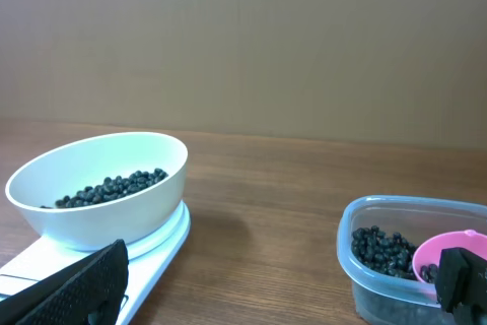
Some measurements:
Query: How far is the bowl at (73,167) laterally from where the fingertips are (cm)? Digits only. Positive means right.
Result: -25.4
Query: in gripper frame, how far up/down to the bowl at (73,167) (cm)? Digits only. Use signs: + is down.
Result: +11.6
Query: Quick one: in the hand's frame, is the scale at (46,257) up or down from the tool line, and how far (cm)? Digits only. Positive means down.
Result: +16.9
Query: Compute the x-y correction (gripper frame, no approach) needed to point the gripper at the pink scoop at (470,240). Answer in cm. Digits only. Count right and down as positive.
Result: (+15.8, +12.5)
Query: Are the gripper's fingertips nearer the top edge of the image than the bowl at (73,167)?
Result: no
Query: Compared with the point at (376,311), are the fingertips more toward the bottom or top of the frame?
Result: top
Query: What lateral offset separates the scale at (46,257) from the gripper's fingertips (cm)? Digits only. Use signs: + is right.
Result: -24.2
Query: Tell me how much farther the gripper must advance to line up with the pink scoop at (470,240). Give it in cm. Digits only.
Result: 15.2
